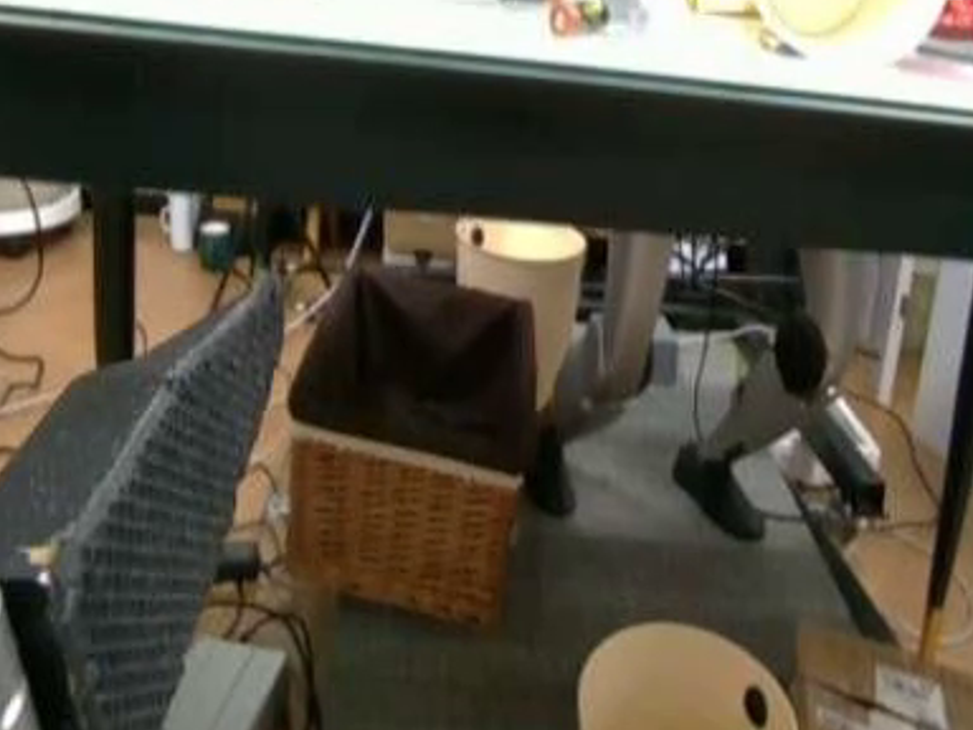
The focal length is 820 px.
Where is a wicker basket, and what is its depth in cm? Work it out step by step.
Position in the image: (396, 528)
Opposite edges: (293, 503), (507, 553)
Apparent size = sqrt((507 - 293)^2 + (553 - 503)^2) = 220 px
Real size ≈ 28.7 cm
Distance = focal length * real size / apparent size = 820 * 28.7 / 220 = 107.0 cm
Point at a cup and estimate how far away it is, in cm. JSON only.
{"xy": [171, 224], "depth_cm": 247.8}
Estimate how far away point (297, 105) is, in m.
0.275
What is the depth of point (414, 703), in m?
1.093
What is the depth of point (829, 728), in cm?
90.4
